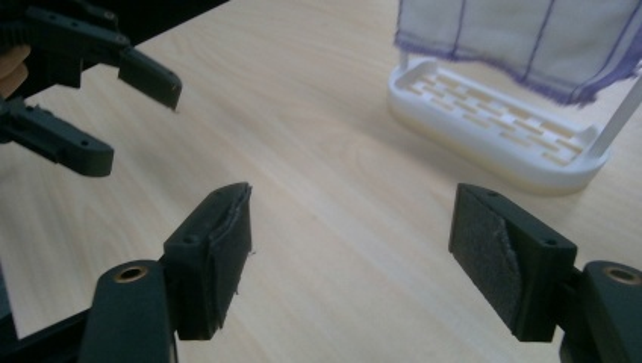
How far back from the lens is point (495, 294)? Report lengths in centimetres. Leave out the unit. 8.0
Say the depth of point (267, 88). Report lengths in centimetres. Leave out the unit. 34.4
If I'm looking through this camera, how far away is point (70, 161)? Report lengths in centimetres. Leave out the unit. 16.4
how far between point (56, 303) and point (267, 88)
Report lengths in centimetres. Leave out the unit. 25.1
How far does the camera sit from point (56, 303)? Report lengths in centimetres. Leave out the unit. 22.5
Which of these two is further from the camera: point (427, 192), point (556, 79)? point (427, 192)
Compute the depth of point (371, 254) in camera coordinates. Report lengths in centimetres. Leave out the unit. 21.3
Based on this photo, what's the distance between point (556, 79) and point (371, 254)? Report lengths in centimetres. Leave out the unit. 14.3
